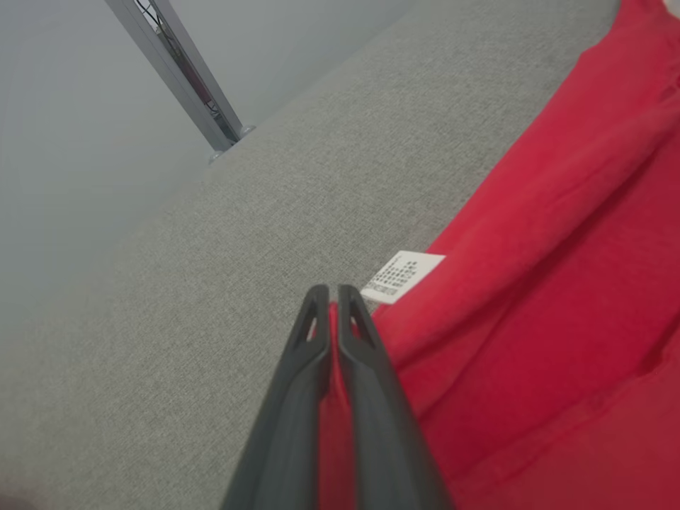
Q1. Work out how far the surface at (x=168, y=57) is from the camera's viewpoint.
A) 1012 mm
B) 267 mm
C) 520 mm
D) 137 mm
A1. C) 520 mm

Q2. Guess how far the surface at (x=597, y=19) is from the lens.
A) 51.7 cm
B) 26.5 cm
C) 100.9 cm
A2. B) 26.5 cm

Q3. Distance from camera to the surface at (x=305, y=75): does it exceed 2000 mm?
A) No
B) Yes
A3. A) No

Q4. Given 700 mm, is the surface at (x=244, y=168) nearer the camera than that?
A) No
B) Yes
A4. B) Yes

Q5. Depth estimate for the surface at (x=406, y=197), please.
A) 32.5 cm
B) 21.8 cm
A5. B) 21.8 cm

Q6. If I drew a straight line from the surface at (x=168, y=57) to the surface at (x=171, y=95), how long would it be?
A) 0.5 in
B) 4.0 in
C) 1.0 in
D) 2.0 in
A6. D) 2.0 in

